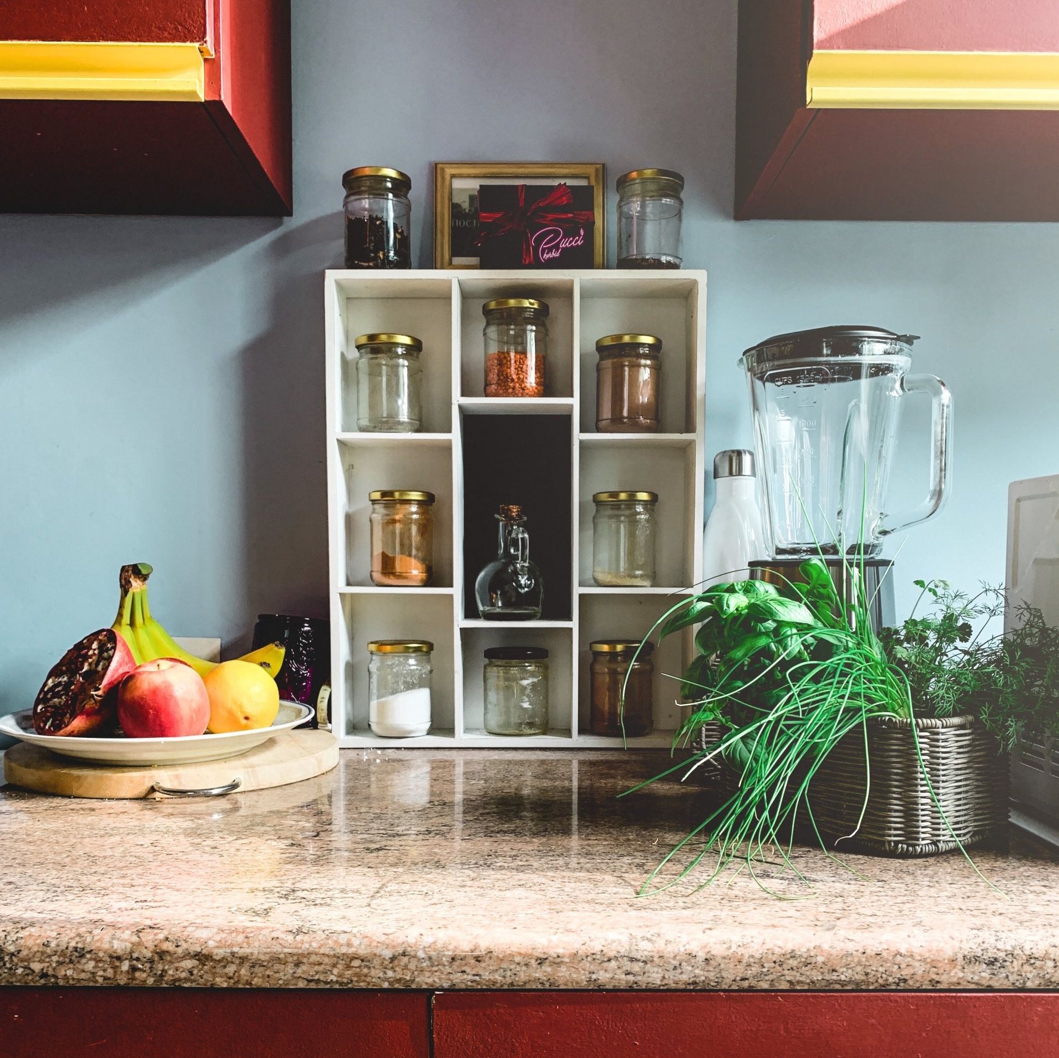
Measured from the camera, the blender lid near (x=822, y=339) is 1.1 meters away.
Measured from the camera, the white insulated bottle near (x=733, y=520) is 1.2 meters away.
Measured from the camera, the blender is 1.1 meters away.
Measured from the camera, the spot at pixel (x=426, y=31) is 1.3 meters away.
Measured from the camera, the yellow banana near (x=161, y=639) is 1.2 meters away.
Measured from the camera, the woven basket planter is 0.9 meters away.
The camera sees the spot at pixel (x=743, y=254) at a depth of 1.3 meters.
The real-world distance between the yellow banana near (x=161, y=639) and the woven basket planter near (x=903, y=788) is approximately 0.7 meters.
